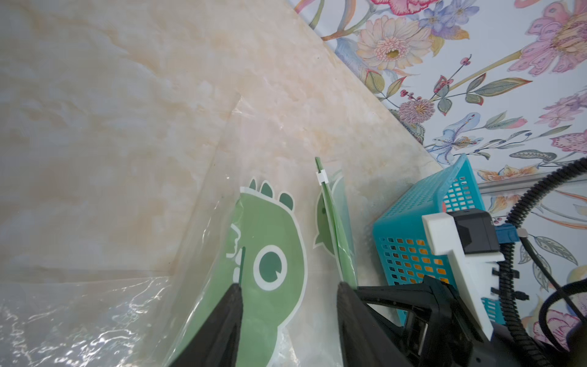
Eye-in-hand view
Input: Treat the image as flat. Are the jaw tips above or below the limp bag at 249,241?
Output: The jaw tips appear below the limp bag at 249,241 in the image.
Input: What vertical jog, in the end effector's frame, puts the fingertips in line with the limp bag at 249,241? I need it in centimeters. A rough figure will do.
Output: You'd move 6cm down.
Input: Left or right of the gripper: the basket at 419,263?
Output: Easy: right.
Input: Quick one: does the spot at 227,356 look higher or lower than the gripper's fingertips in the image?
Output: The spot at 227,356 is lower in the image.
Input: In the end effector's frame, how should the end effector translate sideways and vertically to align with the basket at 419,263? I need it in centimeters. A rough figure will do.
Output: You'd move 16cm right and 12cm down.
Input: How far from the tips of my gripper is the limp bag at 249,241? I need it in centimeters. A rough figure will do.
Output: Roughly 13cm.
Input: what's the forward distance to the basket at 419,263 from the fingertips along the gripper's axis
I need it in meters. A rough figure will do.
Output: 0.12m in the pointing direction.
